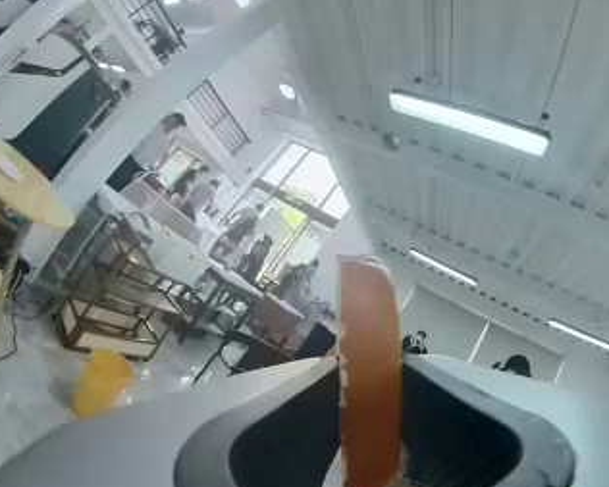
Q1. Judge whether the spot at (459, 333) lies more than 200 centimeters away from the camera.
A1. yes

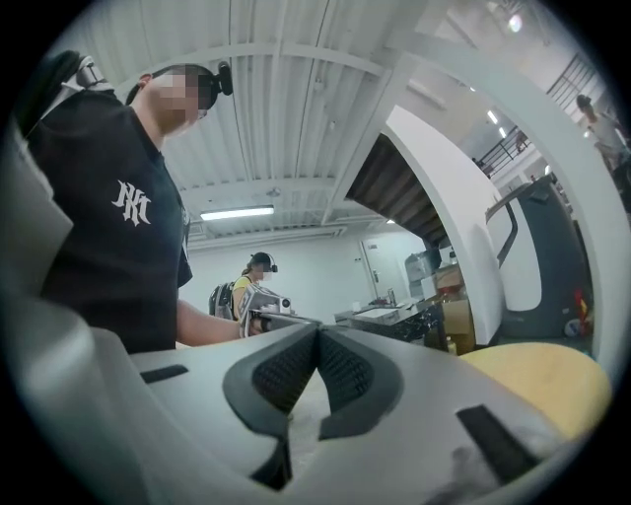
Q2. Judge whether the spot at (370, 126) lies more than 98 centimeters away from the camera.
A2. yes

